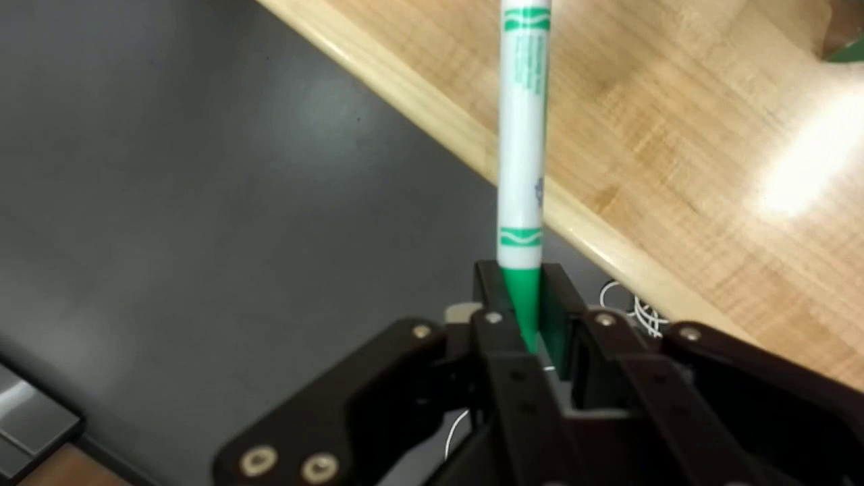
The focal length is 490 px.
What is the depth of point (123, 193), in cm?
140.4
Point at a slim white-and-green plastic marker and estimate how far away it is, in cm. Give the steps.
Location: (520, 142)
Edge pixels: (497, 174), (543, 176)
Apparent size = √((543 - 497)² + (176 - 174)²) = 46 px
True size ≈ 1.4 cm
Distance from the camera = focal length · true size / apparent size = 490 · 1.4 / 46 = 14.9 cm
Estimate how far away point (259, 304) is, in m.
1.388
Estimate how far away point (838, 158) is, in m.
0.221
